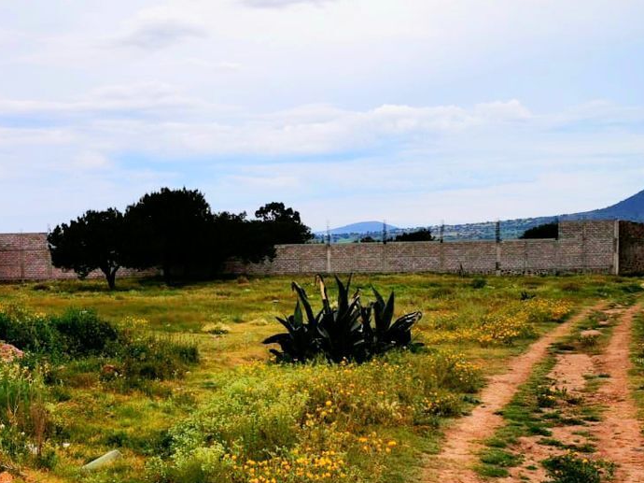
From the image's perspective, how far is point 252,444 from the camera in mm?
7065

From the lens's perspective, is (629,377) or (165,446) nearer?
(165,446)

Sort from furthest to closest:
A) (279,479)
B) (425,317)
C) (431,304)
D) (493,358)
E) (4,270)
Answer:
(4,270), (431,304), (425,317), (493,358), (279,479)

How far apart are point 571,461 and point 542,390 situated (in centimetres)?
367

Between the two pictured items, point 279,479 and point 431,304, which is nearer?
point 279,479

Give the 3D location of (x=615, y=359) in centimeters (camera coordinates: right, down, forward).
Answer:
(538, 221, 1393)

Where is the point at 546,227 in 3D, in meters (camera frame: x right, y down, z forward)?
(18.57, -1.01, 63.37)

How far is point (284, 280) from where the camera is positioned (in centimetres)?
4006

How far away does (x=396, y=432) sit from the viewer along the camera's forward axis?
828 centimetres

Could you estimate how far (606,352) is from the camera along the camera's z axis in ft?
48.5

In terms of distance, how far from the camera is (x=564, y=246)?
4387 centimetres

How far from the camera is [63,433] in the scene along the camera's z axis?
26.0 ft

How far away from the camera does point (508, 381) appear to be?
1188cm

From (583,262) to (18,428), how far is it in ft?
133

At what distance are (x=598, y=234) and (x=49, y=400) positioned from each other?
39.6 m

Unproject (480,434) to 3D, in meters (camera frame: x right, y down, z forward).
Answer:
(1.84, 2.28, 8.61)

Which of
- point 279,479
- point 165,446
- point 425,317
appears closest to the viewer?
point 279,479

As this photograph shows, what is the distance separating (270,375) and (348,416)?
8.35ft

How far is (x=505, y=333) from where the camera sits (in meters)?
16.7

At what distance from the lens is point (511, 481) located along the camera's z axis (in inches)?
273

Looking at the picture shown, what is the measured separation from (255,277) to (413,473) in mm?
37593

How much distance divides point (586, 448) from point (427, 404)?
2.10 metres

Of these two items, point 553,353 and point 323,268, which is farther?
point 323,268
